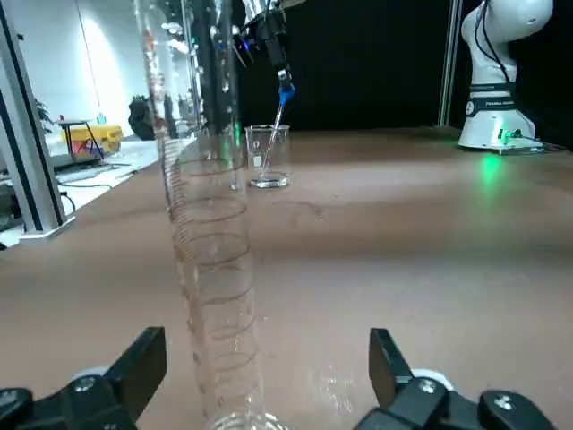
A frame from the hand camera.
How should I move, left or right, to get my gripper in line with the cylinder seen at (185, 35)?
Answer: left
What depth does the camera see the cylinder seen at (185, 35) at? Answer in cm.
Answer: roughly 10.9 cm
